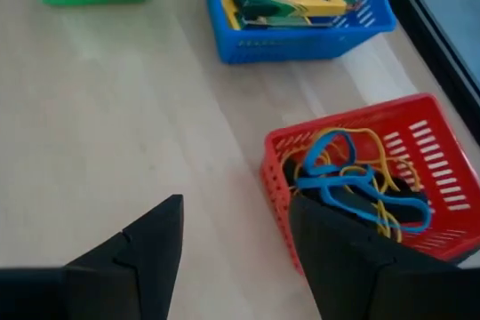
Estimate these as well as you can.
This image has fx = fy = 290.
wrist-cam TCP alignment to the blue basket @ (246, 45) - 0.6in to the right; 2.3in up
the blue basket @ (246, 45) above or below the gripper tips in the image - above
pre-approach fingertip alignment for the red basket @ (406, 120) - 6.0in to the right; 0.0in up
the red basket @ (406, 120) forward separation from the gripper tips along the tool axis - 5.7in
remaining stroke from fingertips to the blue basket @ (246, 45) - 6.0in
